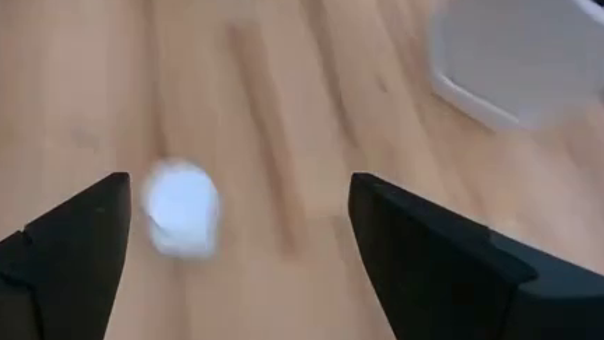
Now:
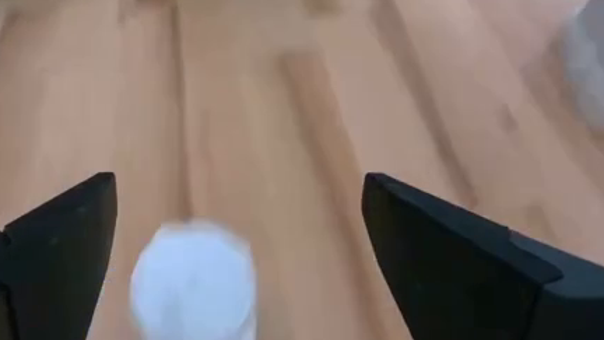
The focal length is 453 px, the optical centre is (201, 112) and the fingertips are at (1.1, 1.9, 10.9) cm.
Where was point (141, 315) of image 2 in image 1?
[156, 224]
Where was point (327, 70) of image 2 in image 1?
[264, 39]
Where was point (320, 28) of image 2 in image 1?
[260, 1]
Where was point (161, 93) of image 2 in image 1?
[137, 54]
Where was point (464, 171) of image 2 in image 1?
[350, 122]
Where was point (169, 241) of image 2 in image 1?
[171, 180]
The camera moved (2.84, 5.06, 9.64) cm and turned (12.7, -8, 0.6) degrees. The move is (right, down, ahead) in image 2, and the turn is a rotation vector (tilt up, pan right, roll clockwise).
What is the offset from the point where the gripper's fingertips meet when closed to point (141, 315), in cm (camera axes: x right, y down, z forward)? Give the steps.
In image 1: (156, 224)
Lens distortion: small
Corrected for the turn = (156, 224) rotated by (-12.7, 8, -0.6) degrees = (220, 338)
Disparity in x = 220 - 141 = 79 px
Pixels from centre = 220 - 201 = 19 px
Depth = (focal length * move right - pixels from centre * move ahead) / disparity = (453 * 2.84 - 19 * 9.64) / 79 = (1286.52 - 183.16) / 79 = 1103.36 / 79 = 14.0 cm
Right of the camera = (x - centre x) * depth / focal length = (141 - 201) * 14.0 / 453 = -1.9 cm
Down from the camera = (y - centre y) * depth / focal length = (315 - 112) * 14.0 / 453 = 6.3 cm
Offset = (right, down, depth) - fingertips = (-1.9, 6.3, 14.0) - (1.1, 1.9, 10.9) = (-3.0, 4.4, 3.1) cm
Between the fingers? no
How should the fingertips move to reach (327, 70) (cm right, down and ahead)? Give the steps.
In image 1: (264, 39)
Lens distortion: small
Corrected for the turn = (264, 39) rotated by (-12.7, 8, -0.6) degrees = (329, 139)
Disparity in y = 139 - 70 = 69 px
Pixels from centre = 139 - 112 = 27 px
Depth = (focal length * move down - pixels from centre * move ahead) / disparity = (453 * 5.06 - 27 * 9.64) / 69 = (2292.18 - 260.28) / 69 = 2031.9 / 69 = 29.4 cm
Right of the camera = (x - centre x) * depth / focal length = (327 - 201) * 29.4 / 453 = 8.2 cm
Down from the camera = (y - centre y) * depth / focal length = (70 - 112) * 29.4 / 453 = -2.7 cm
Offset = (right, down, depth) - fingertips = (8.2, -2.7, 29.4) - (1.1, 1.9, 10.9) = (7.1, -4.6, 18.5) cm
Between the fingers? no
